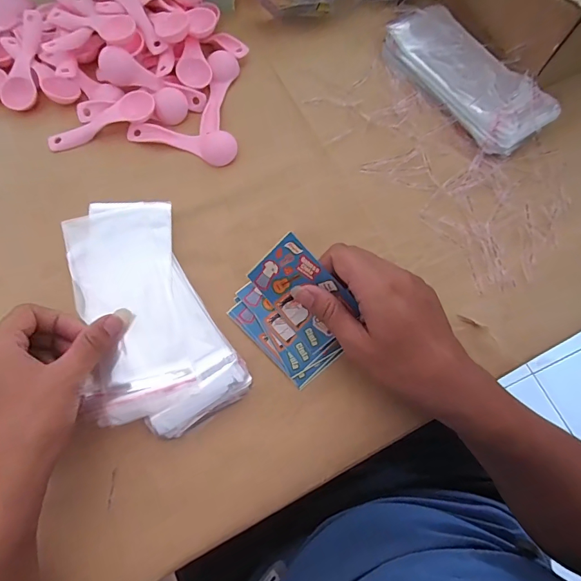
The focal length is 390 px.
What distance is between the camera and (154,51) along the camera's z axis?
0.40 meters

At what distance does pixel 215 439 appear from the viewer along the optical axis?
31.1cm

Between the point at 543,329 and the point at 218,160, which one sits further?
the point at 218,160

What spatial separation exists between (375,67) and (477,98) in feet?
0.38

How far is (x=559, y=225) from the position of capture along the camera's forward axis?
0.38 m

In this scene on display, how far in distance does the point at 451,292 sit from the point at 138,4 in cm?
43.3

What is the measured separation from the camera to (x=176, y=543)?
289 mm

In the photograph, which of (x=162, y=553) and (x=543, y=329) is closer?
(x=162, y=553)

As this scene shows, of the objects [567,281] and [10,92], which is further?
[10,92]

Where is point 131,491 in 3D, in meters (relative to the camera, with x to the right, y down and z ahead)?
(-0.121, 0.153, 0.293)

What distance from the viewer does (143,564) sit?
283mm

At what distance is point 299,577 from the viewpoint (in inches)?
14.66

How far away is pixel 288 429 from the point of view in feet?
1.04

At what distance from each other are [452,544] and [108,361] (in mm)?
334

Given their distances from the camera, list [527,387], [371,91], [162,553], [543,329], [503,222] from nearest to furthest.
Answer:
1. [162,553]
2. [543,329]
3. [503,222]
4. [371,91]
5. [527,387]

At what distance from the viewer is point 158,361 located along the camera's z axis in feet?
1.01

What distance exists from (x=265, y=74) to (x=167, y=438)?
38.4 centimetres

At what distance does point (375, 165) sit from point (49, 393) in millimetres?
346

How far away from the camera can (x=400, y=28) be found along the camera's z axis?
17.02 inches

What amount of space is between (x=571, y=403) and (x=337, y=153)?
1344 millimetres

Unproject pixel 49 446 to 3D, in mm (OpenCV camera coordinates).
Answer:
(-155, 101, 247)

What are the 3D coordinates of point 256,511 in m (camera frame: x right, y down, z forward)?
(-0.026, 0.171, 0.300)

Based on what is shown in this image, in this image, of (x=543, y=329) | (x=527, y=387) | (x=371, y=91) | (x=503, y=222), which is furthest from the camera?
(x=527, y=387)
